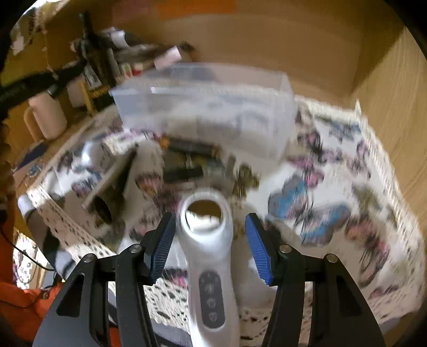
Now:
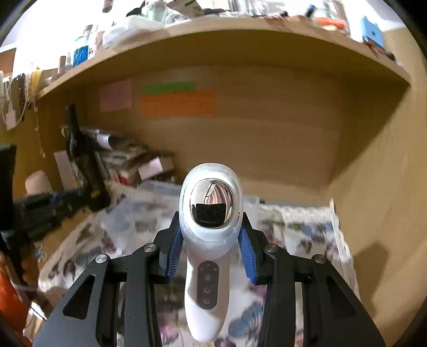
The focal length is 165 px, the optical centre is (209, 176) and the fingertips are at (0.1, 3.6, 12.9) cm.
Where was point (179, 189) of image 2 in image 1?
[200, 69]
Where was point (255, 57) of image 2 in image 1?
out of view
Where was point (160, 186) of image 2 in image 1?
[179, 68]
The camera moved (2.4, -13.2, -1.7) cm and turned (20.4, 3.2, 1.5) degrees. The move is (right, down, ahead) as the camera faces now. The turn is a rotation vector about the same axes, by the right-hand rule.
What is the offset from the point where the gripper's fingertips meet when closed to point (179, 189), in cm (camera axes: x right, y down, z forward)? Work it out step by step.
Same point in image 1: (200, 69)
Lens distortion: too large to triangulate
Estimated depth ≈ 34.4 cm
Right of the camera = (x - centre x) · depth / focal length = (179 - 209) · 34.4 / 165 = -6.3 cm
Down from the camera = (y - centre y) · depth / focal length = (189 - 176) · 34.4 / 165 = 2.7 cm
Offset = (right, down, depth) - fingertips = (-6.3, 2.7, 34.4) - (0.1, 3.6, 12.9) = (-6.4, -0.9, 21.5) cm
Between the fingers? no
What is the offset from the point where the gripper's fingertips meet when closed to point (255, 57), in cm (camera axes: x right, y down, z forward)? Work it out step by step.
Same point in image 1: out of view, so can't triangulate
Estimated depth ≈ 21.9 cm
Right of the camera ≈ 7.8 cm
Down from the camera ≈ -20.4 cm
Offset = (right, down, depth) - fingertips = (7.8, -20.4, 21.9) - (0.1, 3.6, 12.9) = (7.7, -24.0, 9.0) cm
Between the fingers? no
